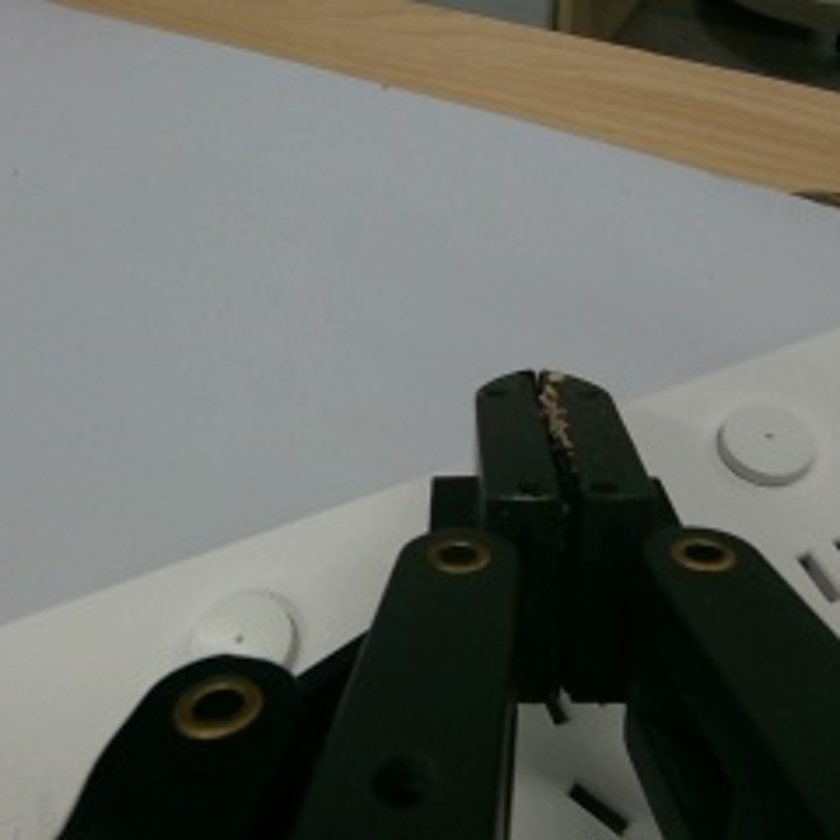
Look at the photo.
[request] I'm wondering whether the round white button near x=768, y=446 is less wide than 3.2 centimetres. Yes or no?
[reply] Yes.
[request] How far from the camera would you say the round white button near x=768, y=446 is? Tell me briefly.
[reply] In this image, the depth of the round white button near x=768, y=446 is roughly 11.8 centimetres.
